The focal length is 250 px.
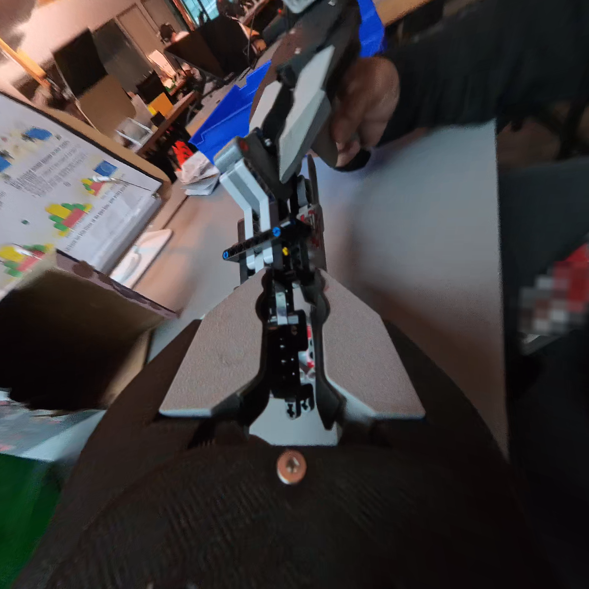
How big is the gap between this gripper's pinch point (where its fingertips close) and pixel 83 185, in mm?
463

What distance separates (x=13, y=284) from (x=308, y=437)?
29.9 centimetres

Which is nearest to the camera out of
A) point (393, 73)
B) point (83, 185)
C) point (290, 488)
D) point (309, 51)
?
point (290, 488)

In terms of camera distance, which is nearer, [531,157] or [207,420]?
[207,420]

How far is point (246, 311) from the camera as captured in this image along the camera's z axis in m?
0.098

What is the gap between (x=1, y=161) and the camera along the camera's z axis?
1.194 ft

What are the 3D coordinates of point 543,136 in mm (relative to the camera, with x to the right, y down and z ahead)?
(1010, -638, 1002)

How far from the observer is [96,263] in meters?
0.377

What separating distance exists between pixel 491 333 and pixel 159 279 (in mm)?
451

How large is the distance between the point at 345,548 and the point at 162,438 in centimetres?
4.4

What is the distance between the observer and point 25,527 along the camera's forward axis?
7.43 inches

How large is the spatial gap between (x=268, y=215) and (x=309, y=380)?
0.335 feet

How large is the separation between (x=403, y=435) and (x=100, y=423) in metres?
0.074

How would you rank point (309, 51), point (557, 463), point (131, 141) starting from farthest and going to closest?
point (131, 141) → point (309, 51) → point (557, 463)

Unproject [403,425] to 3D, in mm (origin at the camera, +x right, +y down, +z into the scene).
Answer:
(27, 32, 61)

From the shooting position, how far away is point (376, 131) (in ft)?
0.812

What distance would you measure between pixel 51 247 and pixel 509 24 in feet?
1.896

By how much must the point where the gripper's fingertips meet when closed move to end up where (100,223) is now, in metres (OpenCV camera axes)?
(-0.313, -0.100, 0.248)

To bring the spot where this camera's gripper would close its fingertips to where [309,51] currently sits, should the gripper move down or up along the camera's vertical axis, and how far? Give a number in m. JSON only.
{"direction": "up", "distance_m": 0.169}

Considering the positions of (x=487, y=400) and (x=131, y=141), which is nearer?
(x=487, y=400)

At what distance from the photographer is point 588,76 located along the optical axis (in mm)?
221

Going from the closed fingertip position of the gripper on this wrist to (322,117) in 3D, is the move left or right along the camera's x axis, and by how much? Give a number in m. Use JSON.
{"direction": "right", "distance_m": 0.020}

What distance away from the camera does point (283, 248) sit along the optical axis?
0.148m

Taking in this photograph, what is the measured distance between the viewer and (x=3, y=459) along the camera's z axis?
24.8 centimetres

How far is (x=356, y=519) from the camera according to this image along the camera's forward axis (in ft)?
0.142

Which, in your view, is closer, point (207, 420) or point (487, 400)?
point (207, 420)

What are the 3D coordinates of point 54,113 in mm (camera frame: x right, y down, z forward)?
(-411, -309, 422)
